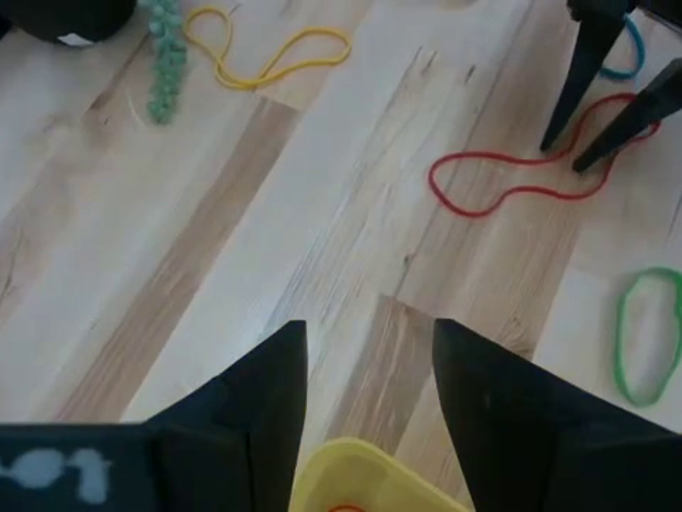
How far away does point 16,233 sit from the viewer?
26.8 cm

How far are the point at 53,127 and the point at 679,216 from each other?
382mm

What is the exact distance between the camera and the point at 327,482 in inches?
8.65

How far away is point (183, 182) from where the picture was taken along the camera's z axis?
0.276m

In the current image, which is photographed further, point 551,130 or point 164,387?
point 551,130

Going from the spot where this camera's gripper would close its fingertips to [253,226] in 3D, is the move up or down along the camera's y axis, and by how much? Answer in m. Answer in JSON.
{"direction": "up", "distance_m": 0.037}

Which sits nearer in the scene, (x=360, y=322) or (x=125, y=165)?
(x=360, y=322)

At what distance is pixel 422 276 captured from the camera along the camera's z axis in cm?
25.2

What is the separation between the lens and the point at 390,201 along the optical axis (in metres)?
0.267

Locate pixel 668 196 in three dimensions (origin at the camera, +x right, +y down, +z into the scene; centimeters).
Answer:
(18.6, -3.3, 26.2)

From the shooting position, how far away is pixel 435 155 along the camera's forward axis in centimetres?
27.6

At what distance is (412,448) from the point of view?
0.733 ft

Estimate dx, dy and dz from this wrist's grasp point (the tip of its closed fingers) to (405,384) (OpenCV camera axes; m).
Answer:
(0.025, 0.045, 0.124)

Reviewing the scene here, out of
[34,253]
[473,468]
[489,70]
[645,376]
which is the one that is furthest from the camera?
[489,70]

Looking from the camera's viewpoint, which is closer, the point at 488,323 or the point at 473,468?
the point at 473,468

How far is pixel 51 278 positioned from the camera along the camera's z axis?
0.259m

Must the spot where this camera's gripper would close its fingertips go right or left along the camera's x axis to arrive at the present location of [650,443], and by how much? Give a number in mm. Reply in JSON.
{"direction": "right", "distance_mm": 22}

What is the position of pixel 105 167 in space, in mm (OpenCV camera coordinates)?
(-146, -55, 281)

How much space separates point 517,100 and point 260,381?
0.273 m

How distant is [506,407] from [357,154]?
22.4cm

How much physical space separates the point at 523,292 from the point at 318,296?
110 millimetres

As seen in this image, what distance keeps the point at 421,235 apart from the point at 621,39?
192mm

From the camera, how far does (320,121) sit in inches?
11.30

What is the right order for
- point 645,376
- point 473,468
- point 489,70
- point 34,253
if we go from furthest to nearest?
point 489,70
point 34,253
point 645,376
point 473,468

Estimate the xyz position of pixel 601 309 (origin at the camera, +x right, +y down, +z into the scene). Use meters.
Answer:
(0.137, 0.028, 0.243)

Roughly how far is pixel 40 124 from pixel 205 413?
12.20 inches

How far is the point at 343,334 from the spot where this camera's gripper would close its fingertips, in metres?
0.135
